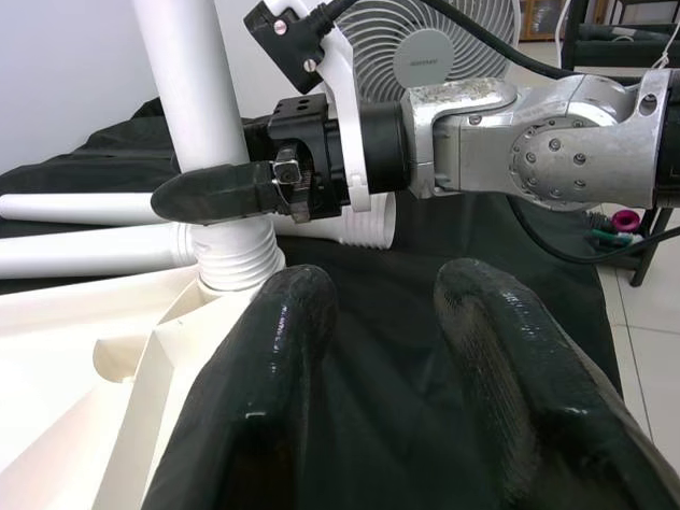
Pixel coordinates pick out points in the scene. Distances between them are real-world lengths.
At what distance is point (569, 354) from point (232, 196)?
0.580 ft

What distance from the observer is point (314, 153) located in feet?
0.690

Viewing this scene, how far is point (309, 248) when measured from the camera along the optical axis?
34.2cm

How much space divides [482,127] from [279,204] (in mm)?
103

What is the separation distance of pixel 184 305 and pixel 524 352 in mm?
224

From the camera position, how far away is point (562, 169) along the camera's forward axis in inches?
7.41

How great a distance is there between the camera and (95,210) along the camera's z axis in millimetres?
415

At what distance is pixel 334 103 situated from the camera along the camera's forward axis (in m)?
0.210

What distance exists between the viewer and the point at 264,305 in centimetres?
7.5

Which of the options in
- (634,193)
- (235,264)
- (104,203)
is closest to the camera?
(634,193)

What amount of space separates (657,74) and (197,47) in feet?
0.650

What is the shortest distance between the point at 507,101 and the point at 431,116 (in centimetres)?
3.5

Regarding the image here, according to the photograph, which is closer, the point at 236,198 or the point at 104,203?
the point at 236,198

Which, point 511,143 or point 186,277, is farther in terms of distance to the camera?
point 186,277

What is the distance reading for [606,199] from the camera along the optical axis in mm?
189

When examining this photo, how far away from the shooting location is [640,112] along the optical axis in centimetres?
17.0

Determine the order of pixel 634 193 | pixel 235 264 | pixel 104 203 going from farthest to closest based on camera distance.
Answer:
pixel 104 203 → pixel 235 264 → pixel 634 193

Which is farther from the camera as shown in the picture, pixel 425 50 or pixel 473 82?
pixel 425 50

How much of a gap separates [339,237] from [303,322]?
0.265m

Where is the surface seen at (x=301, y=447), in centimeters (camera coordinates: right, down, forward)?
(-0.6, 3.0, 6.8)

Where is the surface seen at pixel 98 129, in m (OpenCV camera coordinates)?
(-0.316, -0.164, 0.569)

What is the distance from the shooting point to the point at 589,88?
0.183 m

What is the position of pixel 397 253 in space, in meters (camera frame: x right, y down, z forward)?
(0.044, -0.001, 0.330)
